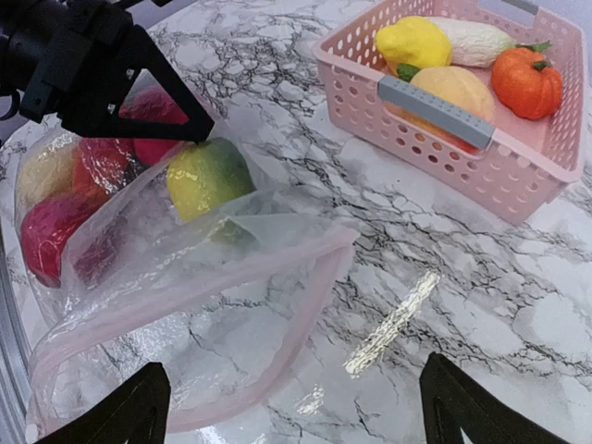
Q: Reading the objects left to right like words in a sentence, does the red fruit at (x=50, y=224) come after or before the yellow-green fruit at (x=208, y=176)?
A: before
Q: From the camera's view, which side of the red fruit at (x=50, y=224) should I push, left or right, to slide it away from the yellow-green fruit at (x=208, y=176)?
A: right
